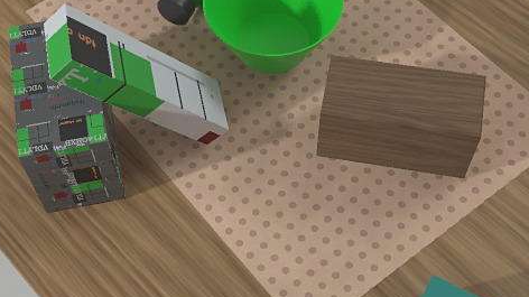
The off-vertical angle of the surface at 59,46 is 49°.
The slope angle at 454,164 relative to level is 90°.
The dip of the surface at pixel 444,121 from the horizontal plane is 0°.
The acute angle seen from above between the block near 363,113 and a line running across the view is 11°.
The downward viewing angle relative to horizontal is 58°.
